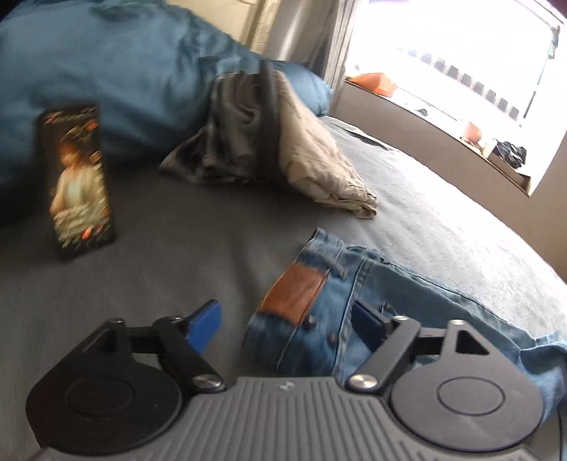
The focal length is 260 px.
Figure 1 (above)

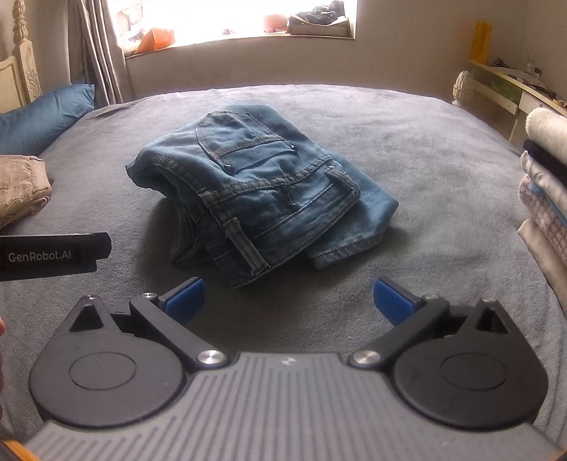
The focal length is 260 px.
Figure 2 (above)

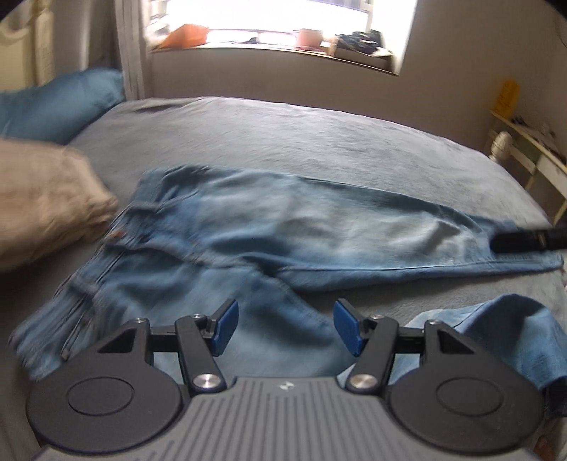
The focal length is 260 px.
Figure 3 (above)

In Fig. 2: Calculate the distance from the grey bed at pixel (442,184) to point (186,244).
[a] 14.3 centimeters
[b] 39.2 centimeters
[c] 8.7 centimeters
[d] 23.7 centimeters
[b] 39.2 centimeters
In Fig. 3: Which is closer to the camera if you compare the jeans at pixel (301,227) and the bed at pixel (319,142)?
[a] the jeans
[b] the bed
[a] the jeans
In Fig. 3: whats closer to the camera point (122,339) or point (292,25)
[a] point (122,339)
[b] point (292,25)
[a] point (122,339)
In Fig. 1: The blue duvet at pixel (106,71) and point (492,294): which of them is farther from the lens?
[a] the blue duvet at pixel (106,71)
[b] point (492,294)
[b] point (492,294)
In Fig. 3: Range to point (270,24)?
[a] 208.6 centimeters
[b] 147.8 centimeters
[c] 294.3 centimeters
[b] 147.8 centimeters
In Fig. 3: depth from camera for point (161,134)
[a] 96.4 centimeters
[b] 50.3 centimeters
[b] 50.3 centimeters
